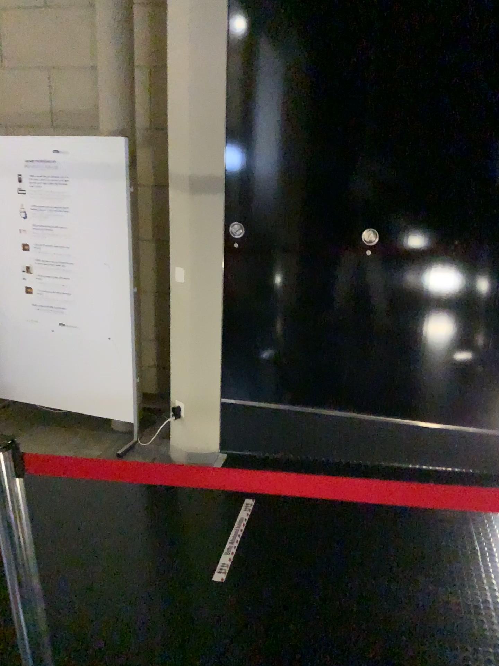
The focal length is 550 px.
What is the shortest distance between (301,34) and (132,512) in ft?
7.91

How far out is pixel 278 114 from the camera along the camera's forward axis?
2.71 meters

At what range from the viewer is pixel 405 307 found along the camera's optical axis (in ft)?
9.18

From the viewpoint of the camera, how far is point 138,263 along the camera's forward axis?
3.62 metres

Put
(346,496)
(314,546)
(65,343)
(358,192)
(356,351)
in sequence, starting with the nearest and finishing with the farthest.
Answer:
(346,496) → (314,546) → (358,192) → (356,351) → (65,343)

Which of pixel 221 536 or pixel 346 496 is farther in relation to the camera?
pixel 221 536

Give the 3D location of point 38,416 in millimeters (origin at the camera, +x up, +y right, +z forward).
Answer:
(-665, -1539, 4043)

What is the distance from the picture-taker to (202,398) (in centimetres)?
323

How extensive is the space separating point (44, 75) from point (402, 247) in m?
2.97

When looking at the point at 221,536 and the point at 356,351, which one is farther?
the point at 356,351

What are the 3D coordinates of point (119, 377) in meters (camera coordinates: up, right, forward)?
(-0.34, -0.86, 3.66)

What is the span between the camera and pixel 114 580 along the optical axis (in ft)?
7.31

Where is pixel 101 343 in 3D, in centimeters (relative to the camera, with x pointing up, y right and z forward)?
(-12, -97, 361)

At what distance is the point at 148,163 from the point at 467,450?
2482 mm

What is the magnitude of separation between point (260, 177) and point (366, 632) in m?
2.07

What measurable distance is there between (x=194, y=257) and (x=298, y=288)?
1.97 feet

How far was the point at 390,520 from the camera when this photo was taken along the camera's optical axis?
257 cm

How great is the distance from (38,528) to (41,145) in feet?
7.43

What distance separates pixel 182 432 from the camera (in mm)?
3395

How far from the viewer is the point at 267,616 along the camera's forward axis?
2.03 m

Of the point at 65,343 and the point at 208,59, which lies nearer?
the point at 208,59

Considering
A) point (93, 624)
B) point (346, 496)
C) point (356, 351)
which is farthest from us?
point (356, 351)

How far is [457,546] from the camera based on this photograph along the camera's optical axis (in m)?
2.38
